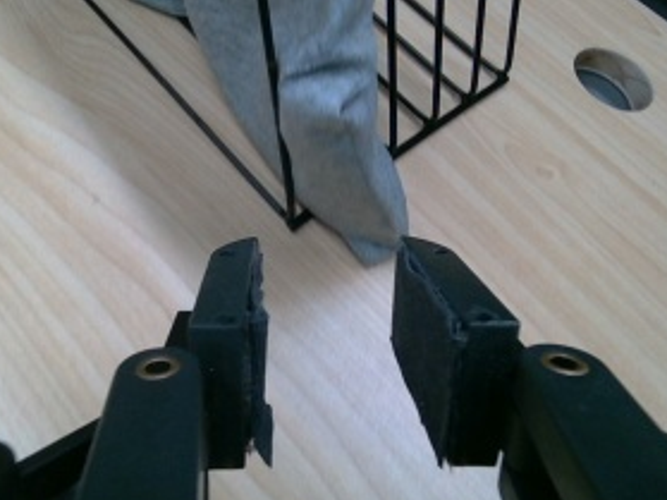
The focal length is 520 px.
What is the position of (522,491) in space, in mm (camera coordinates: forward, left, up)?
(72, -25, -32)

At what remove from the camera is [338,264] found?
0.216 m

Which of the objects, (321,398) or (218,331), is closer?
(218,331)

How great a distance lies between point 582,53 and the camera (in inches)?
12.86

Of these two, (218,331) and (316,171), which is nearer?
(218,331)

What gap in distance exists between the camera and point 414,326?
3.59 inches

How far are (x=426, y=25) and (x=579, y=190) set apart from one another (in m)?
0.124

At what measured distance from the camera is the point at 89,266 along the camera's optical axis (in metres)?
0.189

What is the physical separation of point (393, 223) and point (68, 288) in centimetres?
12.6

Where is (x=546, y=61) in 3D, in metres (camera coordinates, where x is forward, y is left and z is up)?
(0.312, -0.122, 0.110)

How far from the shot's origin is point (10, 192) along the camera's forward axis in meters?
0.194

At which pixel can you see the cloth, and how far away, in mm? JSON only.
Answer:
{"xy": [321, 101], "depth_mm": 167}

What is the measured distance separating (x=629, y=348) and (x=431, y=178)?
0.112 m

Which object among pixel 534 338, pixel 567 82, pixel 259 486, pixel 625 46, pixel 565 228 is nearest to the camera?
pixel 259 486

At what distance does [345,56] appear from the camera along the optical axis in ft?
0.550

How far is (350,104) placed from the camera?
170 millimetres

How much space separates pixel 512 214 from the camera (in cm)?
25.3
